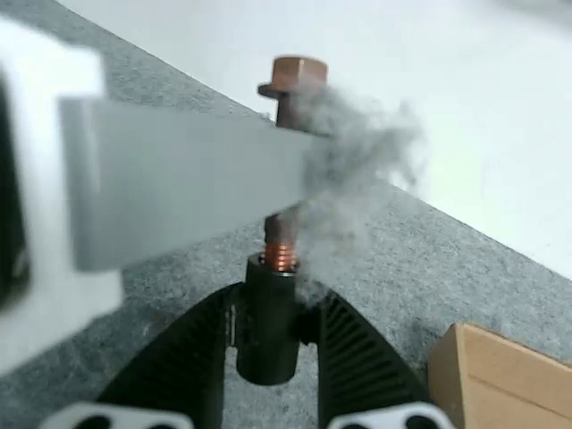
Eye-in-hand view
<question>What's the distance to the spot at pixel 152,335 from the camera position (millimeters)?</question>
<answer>The depth is 217 millimeters.</answer>
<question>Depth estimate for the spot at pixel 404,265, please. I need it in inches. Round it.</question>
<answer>Roughly 13 inches from the viewpoint.</answer>
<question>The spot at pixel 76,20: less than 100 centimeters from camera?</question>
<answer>Yes</answer>
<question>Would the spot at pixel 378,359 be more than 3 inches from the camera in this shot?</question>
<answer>Yes</answer>
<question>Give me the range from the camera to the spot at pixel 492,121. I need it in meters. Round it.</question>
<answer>Depth: 0.39 meters.</answer>
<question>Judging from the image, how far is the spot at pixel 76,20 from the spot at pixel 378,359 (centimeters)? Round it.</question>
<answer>~62 centimeters</answer>
